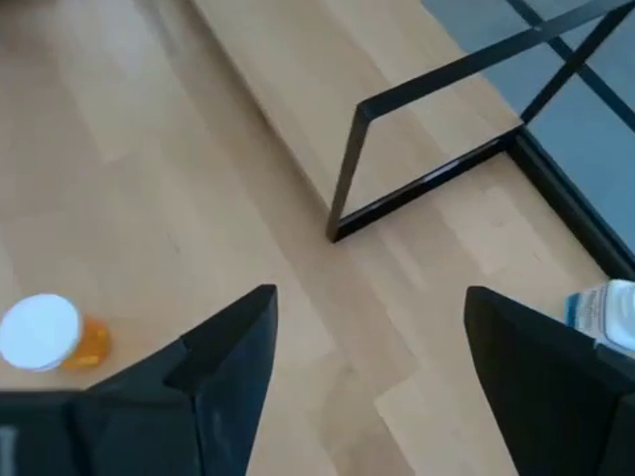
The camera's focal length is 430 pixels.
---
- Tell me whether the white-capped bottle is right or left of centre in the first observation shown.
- right
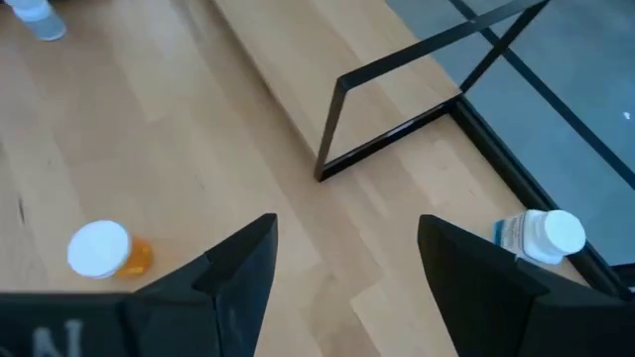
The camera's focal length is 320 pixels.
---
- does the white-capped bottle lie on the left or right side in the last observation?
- right
